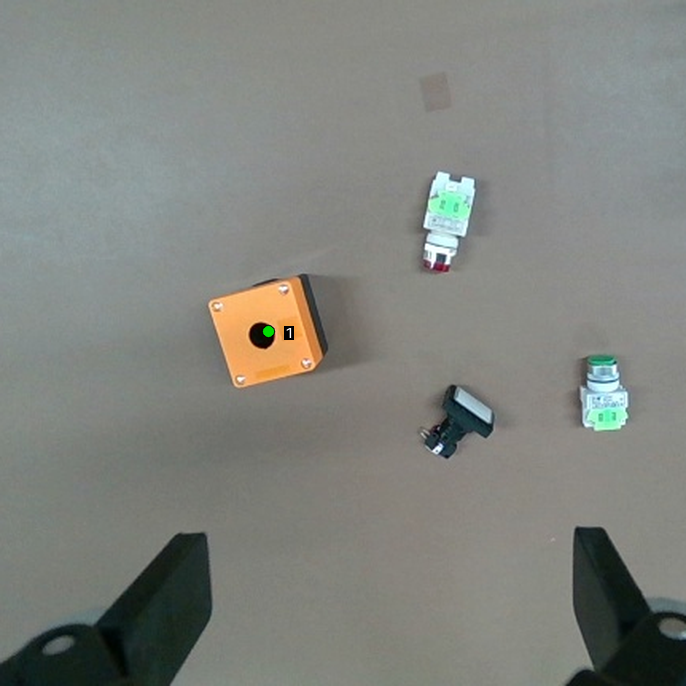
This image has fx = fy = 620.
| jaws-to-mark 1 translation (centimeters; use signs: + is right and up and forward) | -13, 1, 36 |
